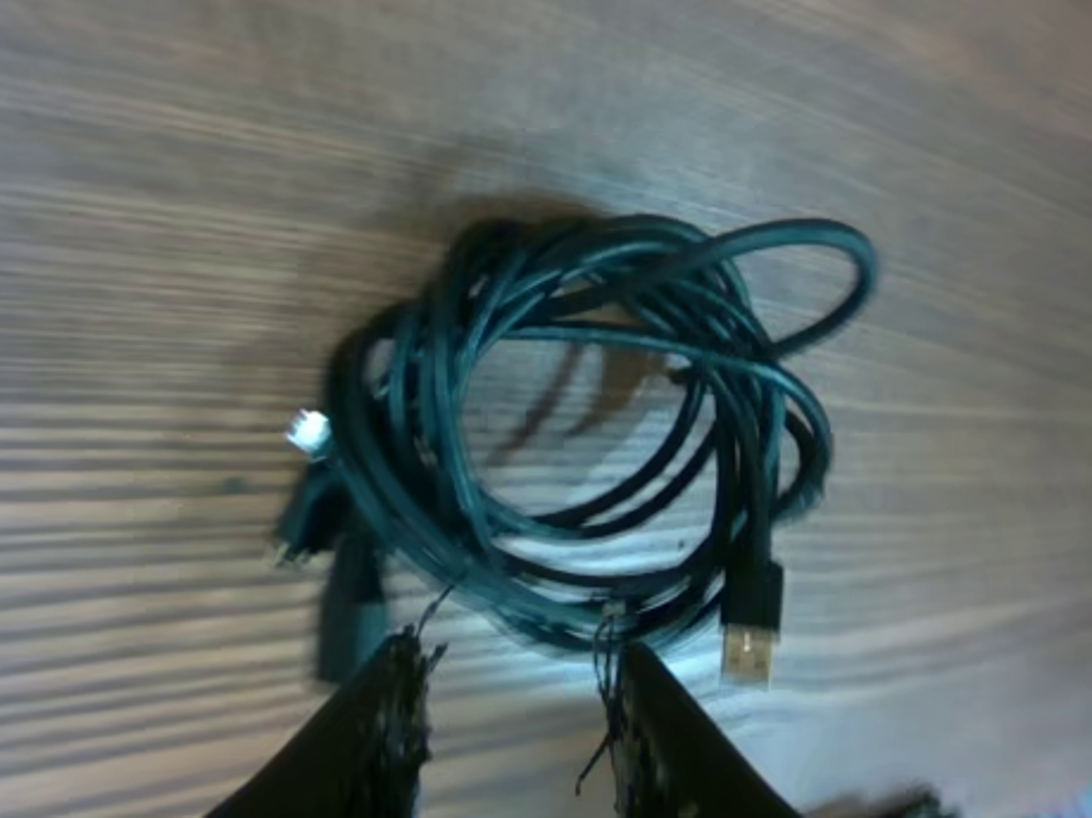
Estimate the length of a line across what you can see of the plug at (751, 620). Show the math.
Real size ≈ 2.9 cm
Endpoints: (751, 567), (751, 683)
Apparent size = 683 - 567 = 116 px
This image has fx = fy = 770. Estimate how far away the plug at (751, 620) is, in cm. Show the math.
Depth = focal length * real size / apparent size = 770 * 2.9 / 116 = 19.2 cm
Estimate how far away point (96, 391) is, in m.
0.173
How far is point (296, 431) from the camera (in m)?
0.194
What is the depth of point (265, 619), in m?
0.207
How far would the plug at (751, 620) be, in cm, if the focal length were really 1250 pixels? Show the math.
Depth = focal length * real size / apparent size = 1250 * 2.9 / 116 = 31.2 cm
